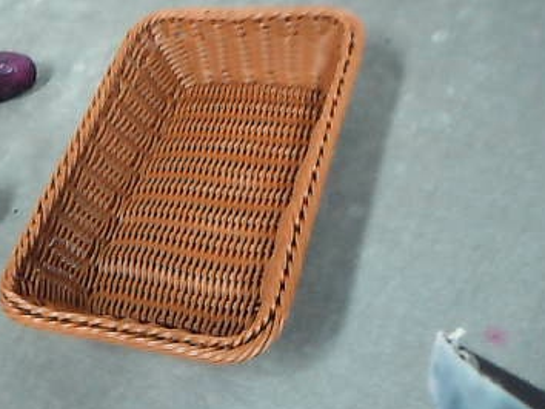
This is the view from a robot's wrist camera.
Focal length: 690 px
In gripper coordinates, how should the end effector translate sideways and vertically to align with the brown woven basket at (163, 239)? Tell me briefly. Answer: Shift 32 millimetres to the left and 122 millimetres down.
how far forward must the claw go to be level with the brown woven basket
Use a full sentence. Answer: The forward offset of the brown woven basket from the gripper's fingertips along the gripper's pointing direction is 344 millimetres.
